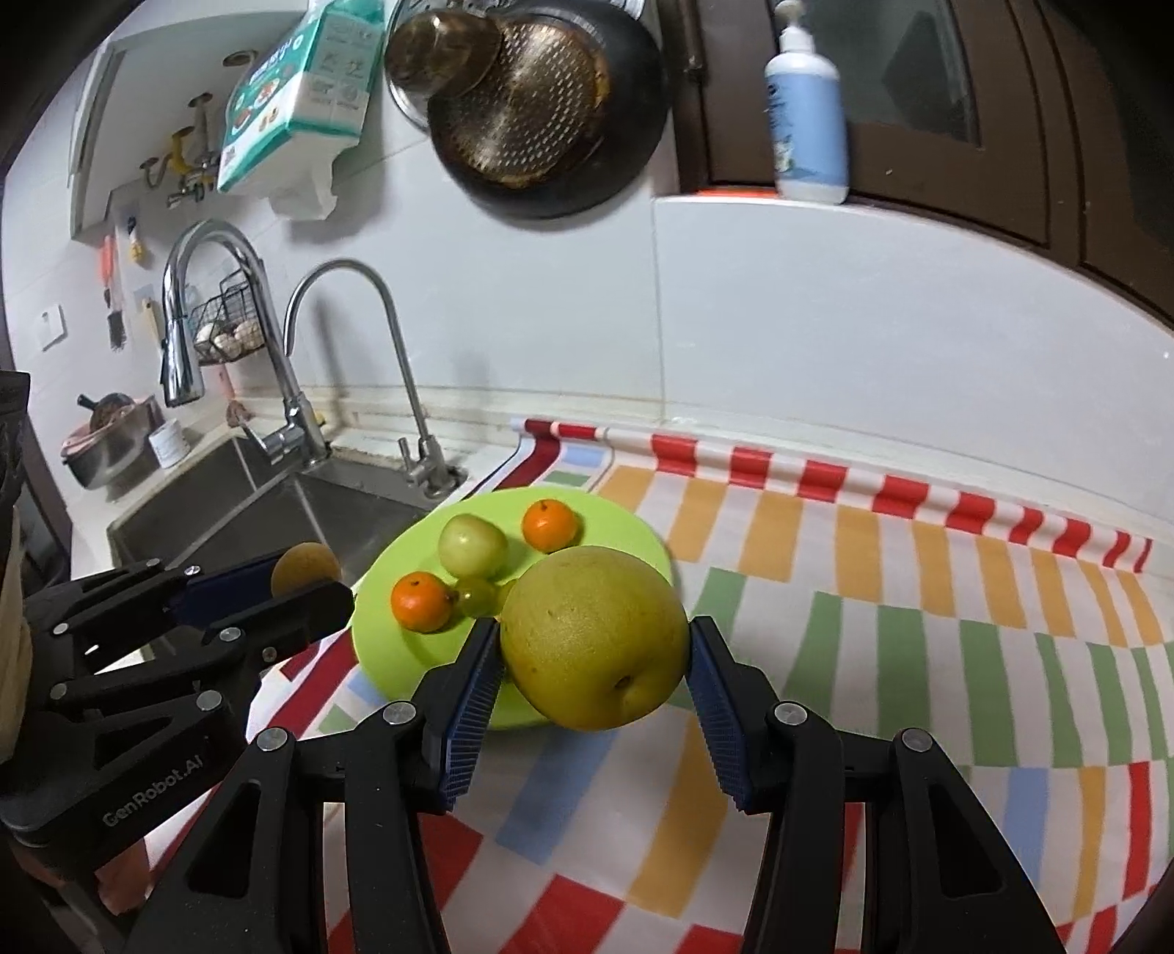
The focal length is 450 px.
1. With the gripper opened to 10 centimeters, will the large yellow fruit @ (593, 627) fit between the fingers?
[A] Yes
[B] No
A
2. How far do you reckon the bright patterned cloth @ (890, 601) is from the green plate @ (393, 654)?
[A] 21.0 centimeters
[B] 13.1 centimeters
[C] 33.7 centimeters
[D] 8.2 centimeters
C
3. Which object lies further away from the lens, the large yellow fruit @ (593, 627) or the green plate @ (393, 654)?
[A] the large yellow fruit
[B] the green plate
B
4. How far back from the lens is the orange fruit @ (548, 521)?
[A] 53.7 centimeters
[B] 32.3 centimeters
B
